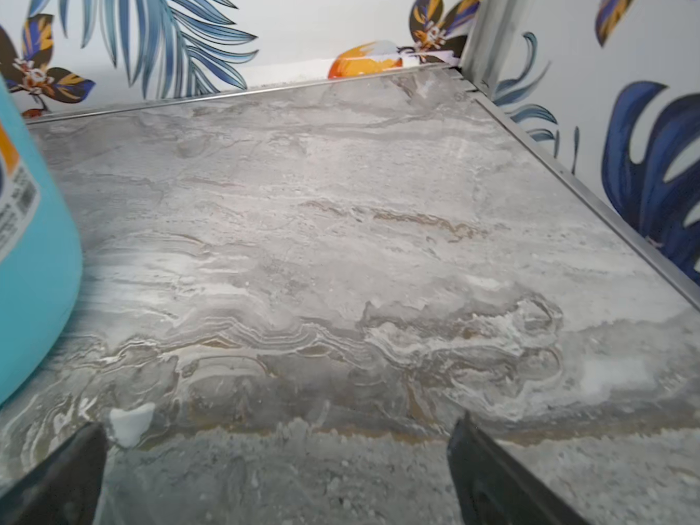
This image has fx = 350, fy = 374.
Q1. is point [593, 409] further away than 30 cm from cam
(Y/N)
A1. N

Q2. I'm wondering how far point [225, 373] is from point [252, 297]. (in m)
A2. 0.044 m

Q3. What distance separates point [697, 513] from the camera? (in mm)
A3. 159 mm

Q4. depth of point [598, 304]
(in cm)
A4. 21.7 cm

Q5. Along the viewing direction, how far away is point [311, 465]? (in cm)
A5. 14.9 cm

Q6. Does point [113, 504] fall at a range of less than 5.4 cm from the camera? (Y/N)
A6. N

